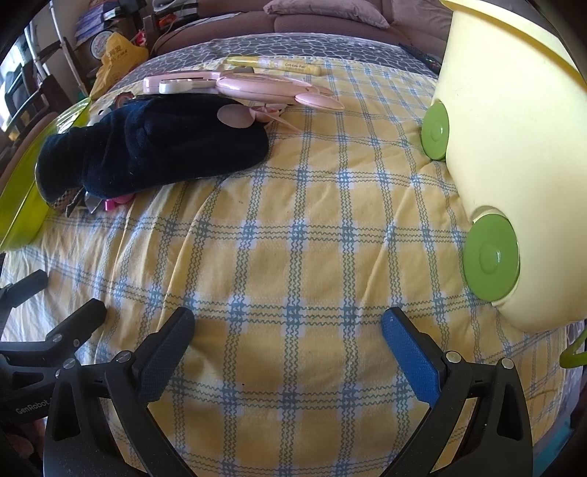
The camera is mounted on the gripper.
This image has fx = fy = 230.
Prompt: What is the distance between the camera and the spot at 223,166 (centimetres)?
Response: approximately 14 cm

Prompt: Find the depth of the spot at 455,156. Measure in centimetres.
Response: approximately 12 cm

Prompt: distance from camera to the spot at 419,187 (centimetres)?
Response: approximately 14 cm

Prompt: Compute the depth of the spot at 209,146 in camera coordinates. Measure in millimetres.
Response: approximately 135 mm

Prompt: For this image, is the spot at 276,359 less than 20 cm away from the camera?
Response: yes

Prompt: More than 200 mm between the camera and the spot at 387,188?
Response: no

